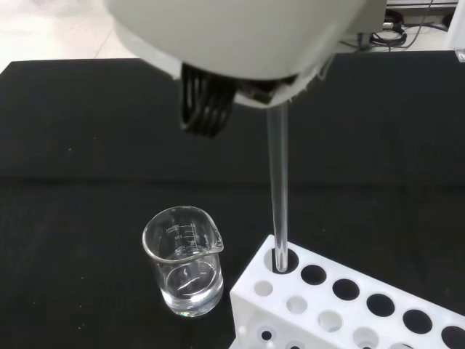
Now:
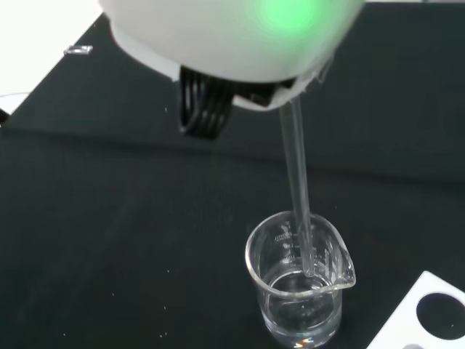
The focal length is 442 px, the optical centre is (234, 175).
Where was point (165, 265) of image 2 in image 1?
[78, 275]
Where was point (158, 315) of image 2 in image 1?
[76, 314]
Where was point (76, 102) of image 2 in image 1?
out of view
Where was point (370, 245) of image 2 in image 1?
[243, 236]
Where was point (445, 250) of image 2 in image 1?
[295, 232]
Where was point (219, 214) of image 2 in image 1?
[123, 229]
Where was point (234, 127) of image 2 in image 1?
[131, 161]
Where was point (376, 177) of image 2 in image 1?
[246, 188]
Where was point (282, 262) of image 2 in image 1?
[176, 252]
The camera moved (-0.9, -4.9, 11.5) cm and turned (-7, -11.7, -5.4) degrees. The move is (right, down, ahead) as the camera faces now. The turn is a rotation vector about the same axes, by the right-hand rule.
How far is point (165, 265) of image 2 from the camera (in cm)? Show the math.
Match in image 1: (78, 275)
Lens distortion: small
With the camera's turn undone = (78, 275) rotated by (7, 11.7, 5.4) degrees = (170, 206)
Parallax in y = 206 - 265 = -59 px
Pixels from centre = 206 - 175 = 31 px
Depth = (focal length · move down - pixels from centre · move ahead) / parallax = (442 · (-4.9) - 31 · 11.5) / (-59) = (-2165.8 - 356.5) / (-59) = -2522.3 / (-59) = 42.8 cm
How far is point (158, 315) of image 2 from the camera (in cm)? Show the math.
Match in image 1: (76, 314)
Lens distortion: small
With the camera's turn undone = (76, 314) rotated by (7, 11.7, 5.4) degrees = (166, 241)
Parallax in y = 241 - 315 = -74 px
Pixels from centre = 241 - 175 = 66 px
Depth = (focal length · move down - pixels from centre · move ahead) / parallax = (442 · (-4.9) - 66 · 11.5) / (-74) = (-2165.8 - 759) / (-74) = -2924.8 / (-74) = 39.5 cm
